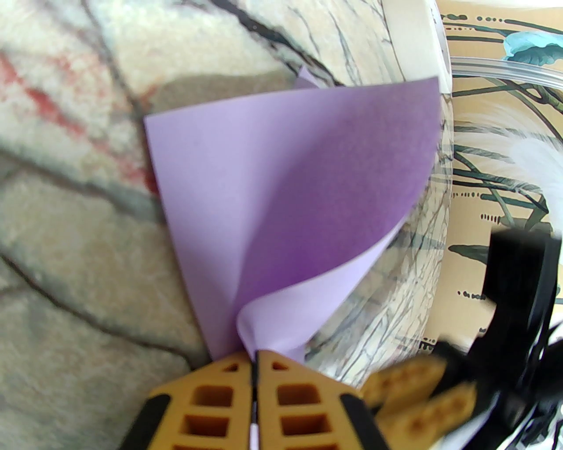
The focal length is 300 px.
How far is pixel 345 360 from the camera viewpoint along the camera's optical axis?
0.580 ft

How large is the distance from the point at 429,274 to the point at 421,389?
14.22 inches

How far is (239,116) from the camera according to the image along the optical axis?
0.071m

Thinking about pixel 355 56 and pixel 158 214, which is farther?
pixel 355 56

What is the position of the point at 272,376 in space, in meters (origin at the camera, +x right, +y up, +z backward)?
(0.005, -0.043, -0.071)

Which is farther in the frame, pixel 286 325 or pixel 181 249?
pixel 286 325

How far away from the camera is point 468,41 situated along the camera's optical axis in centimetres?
37.6

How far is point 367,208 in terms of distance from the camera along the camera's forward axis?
0.084 m

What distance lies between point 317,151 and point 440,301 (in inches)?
28.18

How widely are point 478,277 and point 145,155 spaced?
0.738 metres

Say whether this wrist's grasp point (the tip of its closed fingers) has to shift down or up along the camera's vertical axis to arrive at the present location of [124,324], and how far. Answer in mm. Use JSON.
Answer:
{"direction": "up", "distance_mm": 19}

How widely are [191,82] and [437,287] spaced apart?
736mm

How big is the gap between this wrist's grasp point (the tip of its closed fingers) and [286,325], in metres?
0.018

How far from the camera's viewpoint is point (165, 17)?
57 mm

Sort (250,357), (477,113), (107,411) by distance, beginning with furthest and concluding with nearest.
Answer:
(477,113) → (250,357) → (107,411)

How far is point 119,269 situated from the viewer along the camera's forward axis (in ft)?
0.200

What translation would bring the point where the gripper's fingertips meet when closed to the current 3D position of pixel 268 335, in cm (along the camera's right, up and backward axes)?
(1.0, 0.6, 0.0)

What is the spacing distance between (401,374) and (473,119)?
2.130ft

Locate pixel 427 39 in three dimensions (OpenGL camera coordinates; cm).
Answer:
(12.3, 12.6, -14.9)

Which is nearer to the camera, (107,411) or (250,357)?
(107,411)

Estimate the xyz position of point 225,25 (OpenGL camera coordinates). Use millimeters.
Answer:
(-8, 54, -70)

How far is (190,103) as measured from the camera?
6.8cm

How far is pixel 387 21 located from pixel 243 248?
0.199 meters

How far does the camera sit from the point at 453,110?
53.0 cm

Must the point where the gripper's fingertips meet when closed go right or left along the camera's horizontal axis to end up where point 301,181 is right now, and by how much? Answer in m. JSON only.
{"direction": "right", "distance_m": 0.018}

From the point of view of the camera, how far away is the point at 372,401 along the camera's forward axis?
0.343 feet

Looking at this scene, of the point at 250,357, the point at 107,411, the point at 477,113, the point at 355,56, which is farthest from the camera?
the point at 477,113
